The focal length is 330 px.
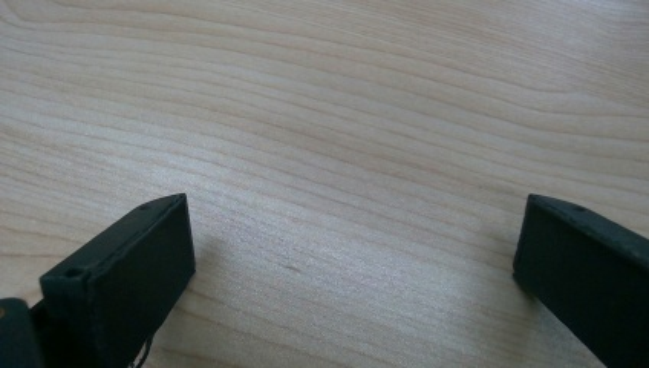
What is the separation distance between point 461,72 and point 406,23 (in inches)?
1.34

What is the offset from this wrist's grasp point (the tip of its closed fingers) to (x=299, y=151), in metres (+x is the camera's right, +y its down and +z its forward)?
(-0.017, -0.020, 0.002)

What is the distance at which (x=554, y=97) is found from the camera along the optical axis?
0.409 ft

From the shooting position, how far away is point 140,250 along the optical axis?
0.205 feet

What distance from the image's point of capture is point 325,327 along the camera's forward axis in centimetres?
9.0

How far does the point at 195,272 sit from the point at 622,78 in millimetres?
171

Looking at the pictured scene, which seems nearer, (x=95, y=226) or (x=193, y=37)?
(x=95, y=226)

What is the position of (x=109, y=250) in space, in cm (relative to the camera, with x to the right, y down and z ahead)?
(-3.8, 1.2, 5.8)

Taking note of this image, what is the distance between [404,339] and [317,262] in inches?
1.23

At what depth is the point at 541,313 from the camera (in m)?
0.091

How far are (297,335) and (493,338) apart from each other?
2.08 inches

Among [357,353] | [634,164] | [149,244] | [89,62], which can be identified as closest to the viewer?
[149,244]

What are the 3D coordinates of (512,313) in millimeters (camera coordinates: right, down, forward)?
(52, 36, 91)

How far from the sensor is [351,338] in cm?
8.9

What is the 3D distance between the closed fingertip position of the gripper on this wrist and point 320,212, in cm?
1.2

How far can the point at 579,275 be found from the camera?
69mm

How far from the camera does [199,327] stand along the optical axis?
0.090 meters

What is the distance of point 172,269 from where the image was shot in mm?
74

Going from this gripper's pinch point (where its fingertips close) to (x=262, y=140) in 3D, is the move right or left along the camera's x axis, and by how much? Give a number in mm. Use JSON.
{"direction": "left", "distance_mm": 30}

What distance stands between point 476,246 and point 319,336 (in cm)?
5.3

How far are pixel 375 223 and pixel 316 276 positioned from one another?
0.081ft

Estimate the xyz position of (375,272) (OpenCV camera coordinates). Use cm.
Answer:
(1.5, 2.5, 9.7)

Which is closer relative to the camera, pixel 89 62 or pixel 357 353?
pixel 357 353

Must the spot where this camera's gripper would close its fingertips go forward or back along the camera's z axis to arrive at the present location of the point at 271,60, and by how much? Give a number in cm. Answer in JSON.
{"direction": "forward", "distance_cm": 2.1}

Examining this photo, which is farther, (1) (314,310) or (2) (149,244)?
(1) (314,310)

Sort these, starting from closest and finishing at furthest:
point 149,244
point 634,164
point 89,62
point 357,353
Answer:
point 149,244, point 357,353, point 634,164, point 89,62

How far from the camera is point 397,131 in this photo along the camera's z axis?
11.8cm
